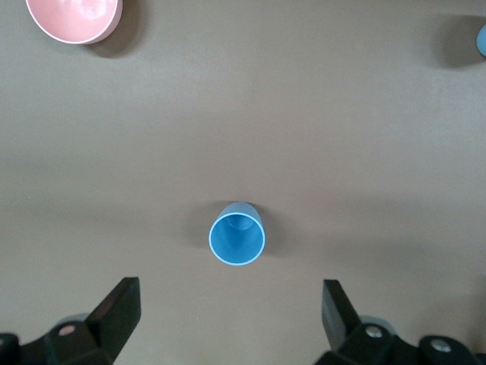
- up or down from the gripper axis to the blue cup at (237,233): down
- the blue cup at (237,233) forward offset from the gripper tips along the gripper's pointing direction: 0.354 m
